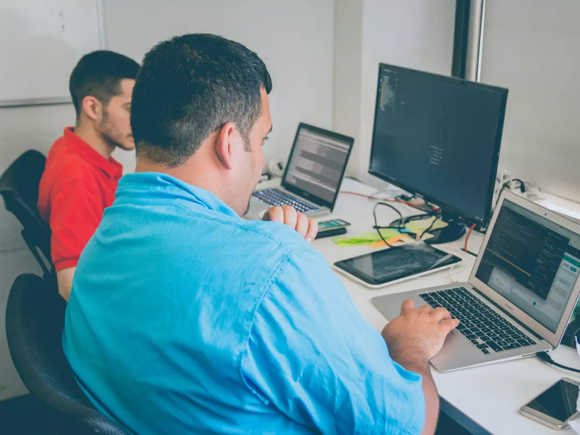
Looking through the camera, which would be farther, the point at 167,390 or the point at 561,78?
the point at 561,78

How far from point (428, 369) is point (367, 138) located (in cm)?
160

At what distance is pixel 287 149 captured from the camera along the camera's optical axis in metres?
2.57

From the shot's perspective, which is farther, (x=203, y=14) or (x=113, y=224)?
(x=203, y=14)

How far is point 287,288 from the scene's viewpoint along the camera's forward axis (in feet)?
2.43

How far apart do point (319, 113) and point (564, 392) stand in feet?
6.03

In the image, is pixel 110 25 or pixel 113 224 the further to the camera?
pixel 110 25

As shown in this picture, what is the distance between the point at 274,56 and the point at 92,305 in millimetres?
1820

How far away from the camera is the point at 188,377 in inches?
29.0

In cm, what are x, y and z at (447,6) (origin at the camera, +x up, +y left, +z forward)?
(92, -68, 236)

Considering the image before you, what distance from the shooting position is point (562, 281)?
1131mm

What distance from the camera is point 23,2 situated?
190 centimetres

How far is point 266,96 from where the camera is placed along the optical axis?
1044 mm

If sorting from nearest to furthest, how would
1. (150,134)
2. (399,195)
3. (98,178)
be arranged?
(150,134) < (98,178) < (399,195)

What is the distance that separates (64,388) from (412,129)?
1.36 meters

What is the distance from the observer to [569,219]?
1125mm

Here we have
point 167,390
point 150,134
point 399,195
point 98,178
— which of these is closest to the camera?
point 167,390

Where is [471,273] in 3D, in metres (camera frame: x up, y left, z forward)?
(-0.15, -0.47, 1.40)

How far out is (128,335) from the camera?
0.77m

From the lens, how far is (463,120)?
1558 millimetres

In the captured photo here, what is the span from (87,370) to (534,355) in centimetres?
88

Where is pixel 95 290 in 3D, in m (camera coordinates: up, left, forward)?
(-0.11, 0.30, 0.84)

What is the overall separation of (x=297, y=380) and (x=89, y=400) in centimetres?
33
